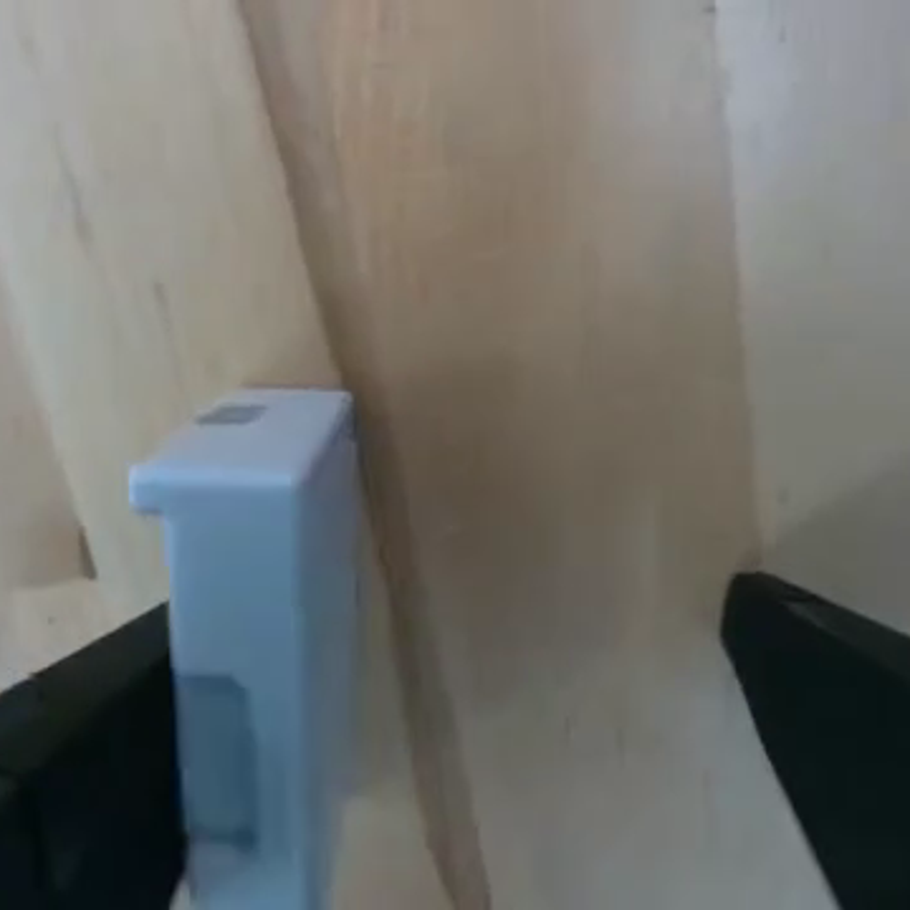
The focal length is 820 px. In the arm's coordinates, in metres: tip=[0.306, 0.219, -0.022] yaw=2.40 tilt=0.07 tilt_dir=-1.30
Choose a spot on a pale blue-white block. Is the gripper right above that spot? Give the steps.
Pale blue-white block: at (246, 643)
Going straight down, the gripper lands at: (495, 605)
Error right in the image ≈ -0.022 m
Error up in the image ≈ 0.017 m, after correcting for the viewing angle (in raw pixels, the point is below the landing spot)
Image right, in the arm's axes = (cos(yaw), sin(yaw)) = (cos(2.40), sin(2.40)) = (-0.737, 0.675)
Image up, in the arm's axes = (-sin(yaw), cos(yaw)) = (-0.675, -0.737)
Move = error right × image right + error up × image up = -0.022 × (-0.737, 0.675) + 0.017 × (-0.675, -0.737) = (0.005, -0.027) m
New position = tip + move = (0.306, 0.219) + (0.005, -0.027) = (0.311, 0.192) m
Length of the move = √(0.005² + (-0.027)²) = 0.027 m
Lined up (within 0.02 m)? 0.027 ≥ 0.02, so no
